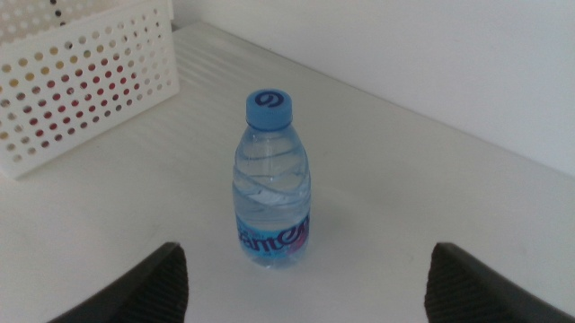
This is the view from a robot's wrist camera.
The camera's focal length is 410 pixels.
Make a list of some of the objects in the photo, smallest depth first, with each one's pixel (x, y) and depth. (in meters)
1. clear plastic water bottle: [271, 183], 0.286 m
2. white plastic basket: [72, 71], 0.434 m

